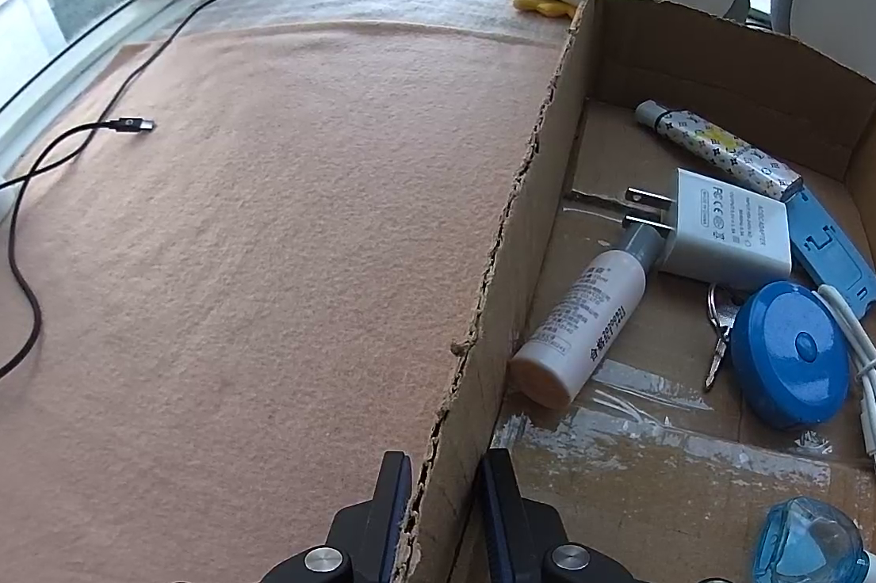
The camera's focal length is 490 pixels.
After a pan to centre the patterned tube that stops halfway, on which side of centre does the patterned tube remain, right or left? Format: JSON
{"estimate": "right"}
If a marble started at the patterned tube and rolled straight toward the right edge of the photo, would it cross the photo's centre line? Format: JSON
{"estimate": "no"}
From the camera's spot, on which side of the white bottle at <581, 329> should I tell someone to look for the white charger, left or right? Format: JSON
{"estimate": "right"}
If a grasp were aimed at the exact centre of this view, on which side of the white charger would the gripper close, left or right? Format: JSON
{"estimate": "left"}
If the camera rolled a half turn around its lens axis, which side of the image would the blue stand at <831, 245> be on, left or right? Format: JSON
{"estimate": "left"}
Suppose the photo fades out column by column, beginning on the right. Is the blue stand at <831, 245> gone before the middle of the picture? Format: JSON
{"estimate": "yes"}
